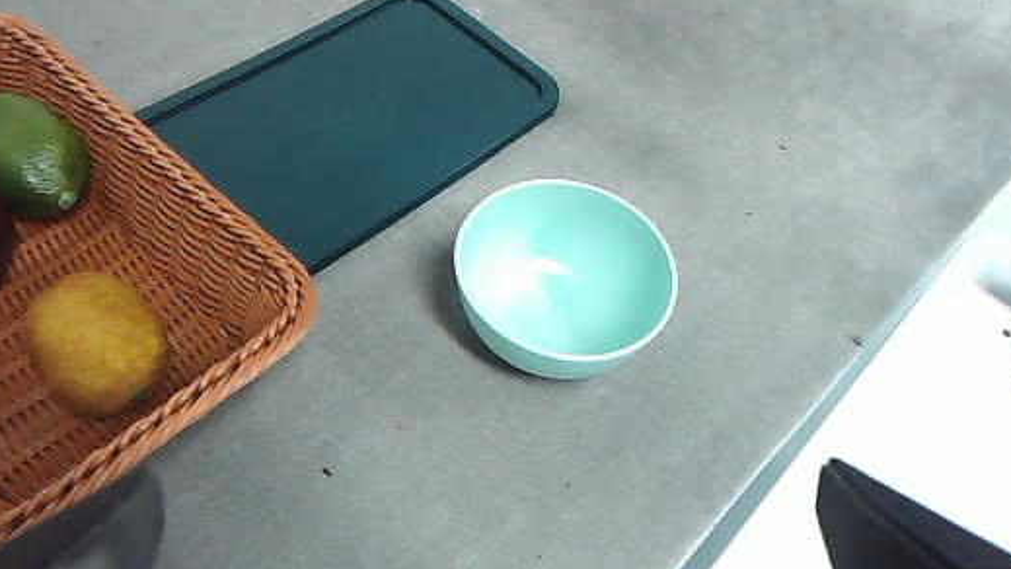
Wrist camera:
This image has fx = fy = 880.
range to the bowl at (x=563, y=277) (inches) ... 20.5
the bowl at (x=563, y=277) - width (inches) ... 4.7
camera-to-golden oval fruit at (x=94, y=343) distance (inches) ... 15.8
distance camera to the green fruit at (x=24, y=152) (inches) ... 17.8
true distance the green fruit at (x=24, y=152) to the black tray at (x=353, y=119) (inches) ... 7.8
